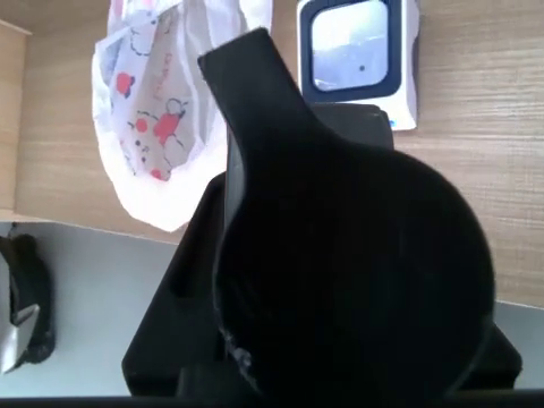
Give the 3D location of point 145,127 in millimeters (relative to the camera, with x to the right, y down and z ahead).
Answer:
(-166, -102, 483)

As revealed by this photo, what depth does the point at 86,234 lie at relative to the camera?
1.652m

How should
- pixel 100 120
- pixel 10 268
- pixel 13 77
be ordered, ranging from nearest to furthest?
pixel 100 120, pixel 13 77, pixel 10 268

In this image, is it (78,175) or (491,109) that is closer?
(491,109)

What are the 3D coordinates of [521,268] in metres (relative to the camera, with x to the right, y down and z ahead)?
(0.200, 0.051, 0.301)

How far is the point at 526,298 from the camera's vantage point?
0.299 meters

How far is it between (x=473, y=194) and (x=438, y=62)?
0.401 ft

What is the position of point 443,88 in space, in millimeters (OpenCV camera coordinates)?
(153, -103, 333)

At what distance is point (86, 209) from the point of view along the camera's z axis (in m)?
0.552

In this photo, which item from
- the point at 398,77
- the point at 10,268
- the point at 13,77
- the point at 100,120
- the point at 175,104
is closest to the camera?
the point at 398,77

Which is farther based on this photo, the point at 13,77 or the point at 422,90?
the point at 13,77

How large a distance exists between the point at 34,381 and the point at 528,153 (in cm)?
218.7

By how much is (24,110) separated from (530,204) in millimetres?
763

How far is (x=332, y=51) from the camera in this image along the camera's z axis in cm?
31.4

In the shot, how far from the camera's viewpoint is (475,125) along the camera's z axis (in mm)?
320

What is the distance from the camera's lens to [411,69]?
1.059 feet

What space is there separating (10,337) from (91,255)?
45.8 cm

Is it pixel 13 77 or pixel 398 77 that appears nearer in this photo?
pixel 398 77

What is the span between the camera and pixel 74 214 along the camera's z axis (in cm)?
56.7

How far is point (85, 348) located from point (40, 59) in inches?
54.42

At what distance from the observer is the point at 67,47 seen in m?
0.603

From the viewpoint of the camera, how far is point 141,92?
469 millimetres

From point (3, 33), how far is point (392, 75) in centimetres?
66.8
